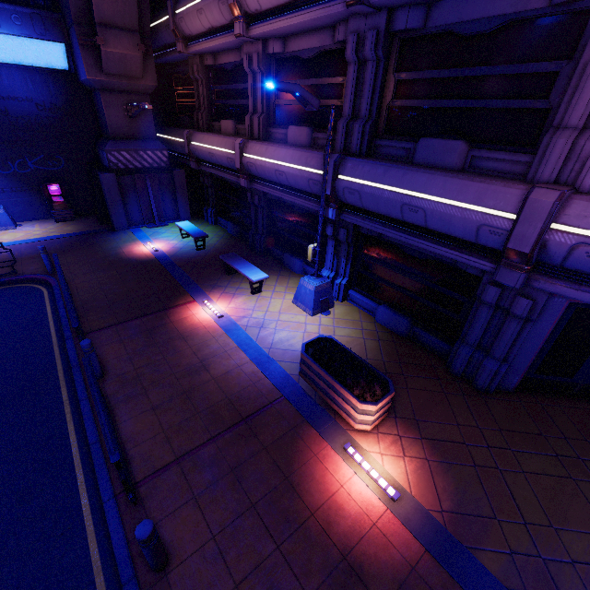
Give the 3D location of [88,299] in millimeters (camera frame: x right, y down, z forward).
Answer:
(-6868, 138, 9789)

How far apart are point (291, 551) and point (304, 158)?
9.05 metres

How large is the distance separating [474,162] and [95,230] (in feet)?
54.8

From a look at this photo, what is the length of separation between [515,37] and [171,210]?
15798 mm

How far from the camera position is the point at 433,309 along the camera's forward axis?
826 centimetres

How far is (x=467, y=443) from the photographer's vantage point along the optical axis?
237 inches

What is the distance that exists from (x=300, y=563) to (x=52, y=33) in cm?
2054

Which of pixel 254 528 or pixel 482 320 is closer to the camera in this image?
pixel 254 528

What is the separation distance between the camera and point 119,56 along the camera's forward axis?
12594 millimetres

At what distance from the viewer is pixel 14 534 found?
178 inches

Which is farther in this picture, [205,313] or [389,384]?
[205,313]

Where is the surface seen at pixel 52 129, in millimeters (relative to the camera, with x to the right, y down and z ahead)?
(-12300, -8379, 14938)

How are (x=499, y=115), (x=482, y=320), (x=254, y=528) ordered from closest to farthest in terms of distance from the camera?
1. (x=254, y=528)
2. (x=499, y=115)
3. (x=482, y=320)

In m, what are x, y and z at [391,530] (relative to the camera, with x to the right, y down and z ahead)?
(1.52, 3.72, 4.66)

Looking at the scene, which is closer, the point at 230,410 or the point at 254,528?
the point at 254,528

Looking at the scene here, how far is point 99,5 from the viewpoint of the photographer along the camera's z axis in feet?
37.2

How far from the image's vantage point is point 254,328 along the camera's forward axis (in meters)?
8.90

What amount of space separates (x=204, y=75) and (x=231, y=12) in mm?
4776

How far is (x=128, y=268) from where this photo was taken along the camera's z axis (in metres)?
11.8

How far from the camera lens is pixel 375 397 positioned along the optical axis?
5941 mm

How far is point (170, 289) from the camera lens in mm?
10570

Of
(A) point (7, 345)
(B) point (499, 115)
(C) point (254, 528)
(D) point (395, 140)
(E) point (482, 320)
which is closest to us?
(C) point (254, 528)

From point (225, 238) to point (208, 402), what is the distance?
33.8 ft
